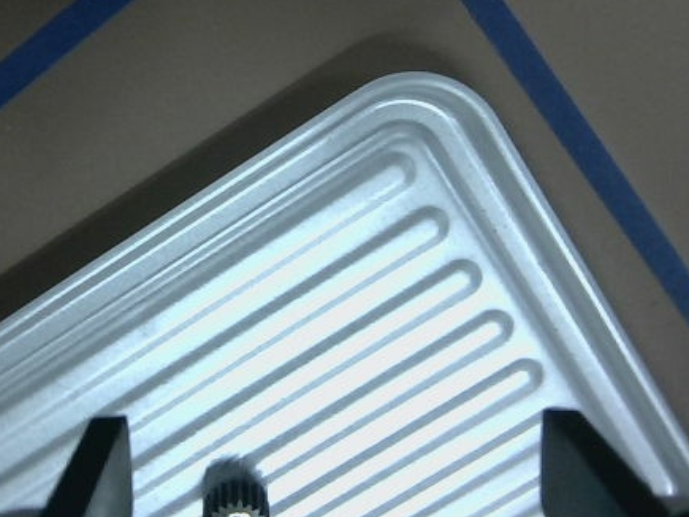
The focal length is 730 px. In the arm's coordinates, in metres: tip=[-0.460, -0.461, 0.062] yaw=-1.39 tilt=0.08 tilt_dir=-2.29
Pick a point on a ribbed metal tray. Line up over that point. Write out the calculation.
Ribbed metal tray: pixel (360, 316)
Going straight down, the gripper lands at: (306, 326)
Error right in the image ≈ 0.017 m
Error up in the image ≈ 0.002 m
Image right, in the arm's axes = (cos(yaw), sin(yaw)) = (cos(-1.39), sin(-1.39)) = (0.180, -0.984)
Image up, in the arm's axes = (-sin(yaw), cos(yaw)) = (0.984, 0.180)
Move = error right · image right + error up · image up = 0.017 · (0.180, -0.984) + 0.002 · (0.984, 0.180) = (0.005, -0.016) m
Goal = tip + move = (-0.460, -0.461) + (0.005, -0.016) = (-0.455, -0.477) m
Distance to move = √(0.005² + (-0.016)²) = 0.017 m
Already lined up (within 0.02 m)? 0.017 < 0.02, so yes
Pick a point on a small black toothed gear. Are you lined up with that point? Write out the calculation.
Small black toothed gear: pixel (236, 511)
Going straight down, the gripper lands at: (306, 326)
Error right in the image ≈ -0.024 m
Error up in the image ≈ -0.057 m
Image right, in the arm's axes = (cos(yaw), sin(yaw)) = (cos(-1.39), sin(-1.39)) = (0.180, -0.984)
Image up, in the arm's axes = (-sin(yaw), cos(yaw)) = (0.984, 0.180)
Move = error right · image right + error up · image up = -0.024 · (0.180, -0.984) + (-0.057) · (0.984, 0.180) = (-0.060, 0.013) m
Goal = tip + move = (-0.460, -0.461) + (-0.060, 0.013) = (-0.520, -0.448) m
Distance to move = √((-0.060)² + 0.013²) = 0.061 m
Lined up (within 0.02 m)? 0.061 ≥ 0.02, so no
